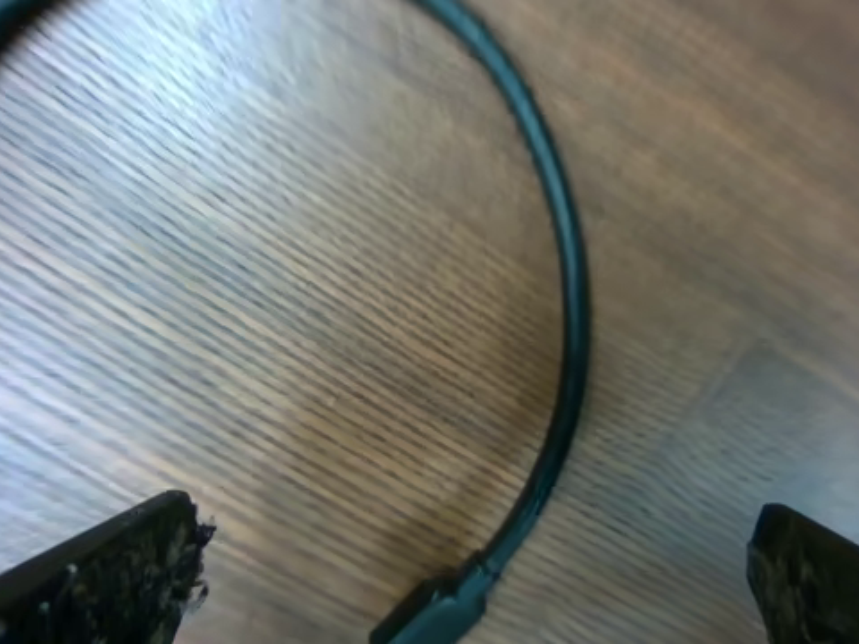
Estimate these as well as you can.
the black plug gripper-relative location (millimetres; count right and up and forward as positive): -8, -36, 12
